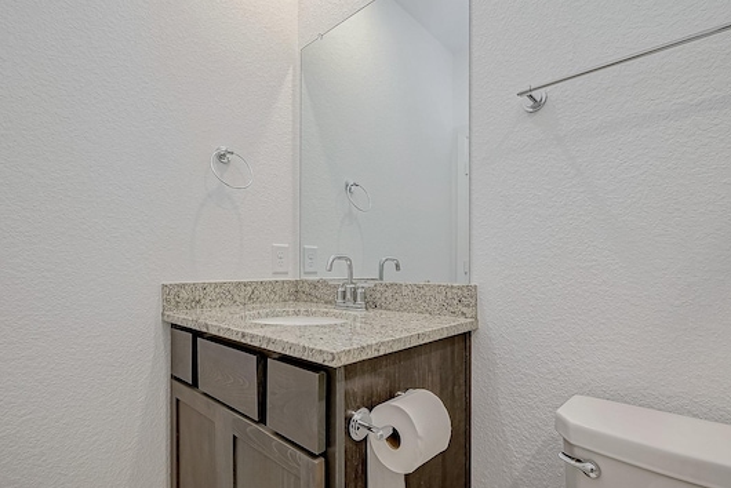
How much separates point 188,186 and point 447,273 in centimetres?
89

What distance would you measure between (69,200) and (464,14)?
4.03 ft

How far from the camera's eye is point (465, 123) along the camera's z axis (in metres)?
1.13

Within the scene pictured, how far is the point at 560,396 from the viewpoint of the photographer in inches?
37.5

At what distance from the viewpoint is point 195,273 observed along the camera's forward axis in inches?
53.7

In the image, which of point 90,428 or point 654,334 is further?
point 90,428

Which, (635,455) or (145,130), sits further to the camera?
(145,130)

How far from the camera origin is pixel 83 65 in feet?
3.74

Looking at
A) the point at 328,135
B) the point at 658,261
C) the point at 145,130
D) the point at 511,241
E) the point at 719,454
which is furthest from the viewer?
the point at 328,135

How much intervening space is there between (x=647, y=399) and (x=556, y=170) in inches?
20.8

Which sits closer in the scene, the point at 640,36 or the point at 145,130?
the point at 640,36

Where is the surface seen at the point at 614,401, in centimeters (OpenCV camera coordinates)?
(53, 34, 86)

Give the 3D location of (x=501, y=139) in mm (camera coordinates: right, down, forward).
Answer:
(365, -281, 1057)

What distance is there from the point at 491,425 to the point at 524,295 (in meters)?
0.36

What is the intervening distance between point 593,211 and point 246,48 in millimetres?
1316

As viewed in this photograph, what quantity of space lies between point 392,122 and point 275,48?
0.60 m

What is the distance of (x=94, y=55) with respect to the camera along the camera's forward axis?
1.16m

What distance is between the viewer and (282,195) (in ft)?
5.27

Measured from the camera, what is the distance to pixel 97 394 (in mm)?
1182

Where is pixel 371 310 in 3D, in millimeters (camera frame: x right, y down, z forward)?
(22, 219, 1341)

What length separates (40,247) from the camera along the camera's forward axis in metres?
1.08

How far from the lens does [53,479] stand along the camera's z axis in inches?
43.8

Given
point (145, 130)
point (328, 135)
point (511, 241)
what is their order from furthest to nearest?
point (328, 135)
point (145, 130)
point (511, 241)
